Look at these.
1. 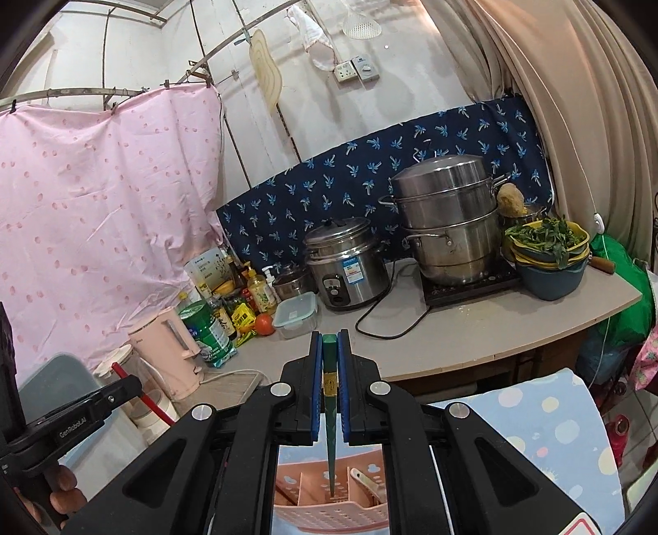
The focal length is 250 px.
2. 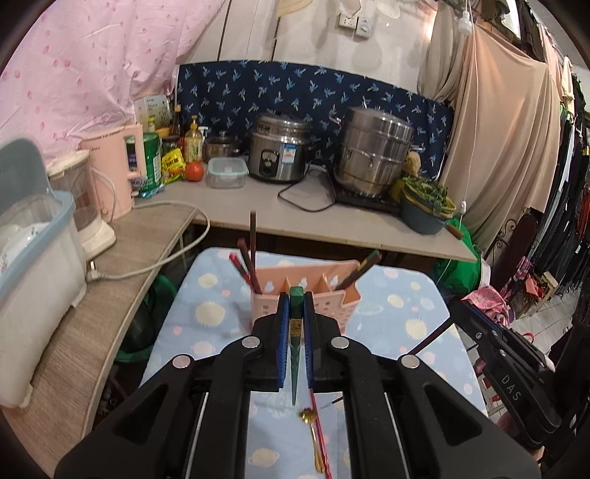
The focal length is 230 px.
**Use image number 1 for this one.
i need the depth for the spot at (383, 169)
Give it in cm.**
~87.9 centimeters.

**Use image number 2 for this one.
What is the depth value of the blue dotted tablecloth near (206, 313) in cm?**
~41.5 centimeters.

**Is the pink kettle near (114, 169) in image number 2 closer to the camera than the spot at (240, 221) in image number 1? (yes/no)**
Yes.

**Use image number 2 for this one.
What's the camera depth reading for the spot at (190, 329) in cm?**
~37.6 centimeters.

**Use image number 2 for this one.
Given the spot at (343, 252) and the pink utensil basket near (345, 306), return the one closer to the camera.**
The pink utensil basket near (345, 306).

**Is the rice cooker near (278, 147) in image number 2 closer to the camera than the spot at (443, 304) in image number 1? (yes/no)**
No.

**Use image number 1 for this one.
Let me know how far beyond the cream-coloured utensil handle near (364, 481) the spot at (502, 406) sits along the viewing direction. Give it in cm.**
~9.2 centimeters.

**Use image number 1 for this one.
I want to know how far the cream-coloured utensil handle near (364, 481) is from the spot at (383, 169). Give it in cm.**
~92.8 centimeters.

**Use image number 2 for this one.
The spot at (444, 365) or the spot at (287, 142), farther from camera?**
The spot at (287, 142).

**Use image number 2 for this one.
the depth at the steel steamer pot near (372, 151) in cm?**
~71.5 centimeters.

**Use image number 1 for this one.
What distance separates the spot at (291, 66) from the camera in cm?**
~86.6 centimeters.

